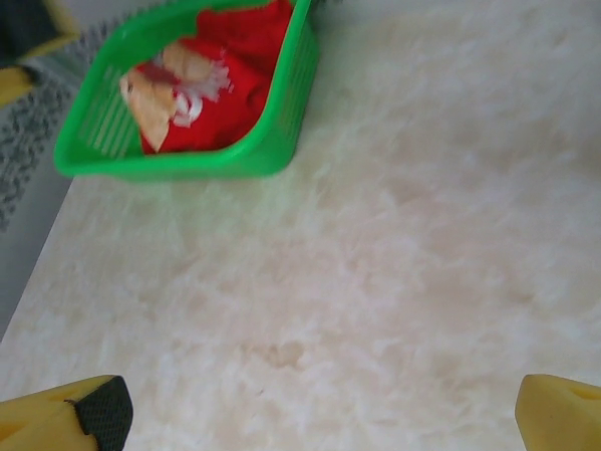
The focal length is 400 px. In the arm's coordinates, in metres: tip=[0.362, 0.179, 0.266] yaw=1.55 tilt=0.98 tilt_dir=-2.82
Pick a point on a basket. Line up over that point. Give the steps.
Basket: at (190, 162)
Going straight down, the gripper lands at: (470, 419)
Offset right in the image ≈ -0.223 m
Offset up in the image ≈ 0.244 m
Image right, in the arm's axes = (cos(yaw), sin(yaw)) = (cos(1.55), sin(1.55)) = (0.021, 1.000)
Image up, in the arm's axes = (-sin(yaw), cos(yaw)) = (-1.000, 0.021)
Move = offset right · image right + offset up · image up = -0.223 · (0.021, 1.000) + 0.244 · (-1.000, 0.021) = (-0.249, -0.218) m
Target = tip + move = (0.362, 0.179) + (-0.249, -0.218) = (0.113, -0.039) m
Length of the move = √((-0.249)² + (-0.218)²) = 0.331 m
Lined up already (within 0.02 m)? 0.331 ≥ 0.02, so no
